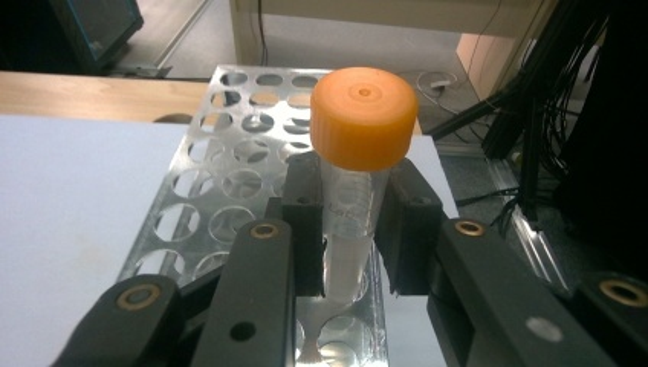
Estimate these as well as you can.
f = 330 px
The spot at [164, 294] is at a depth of 0.058 m.
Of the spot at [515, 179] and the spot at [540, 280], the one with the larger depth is the spot at [515, 179].
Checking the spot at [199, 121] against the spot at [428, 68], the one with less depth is the spot at [199, 121].
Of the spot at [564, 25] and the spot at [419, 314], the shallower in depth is the spot at [419, 314].
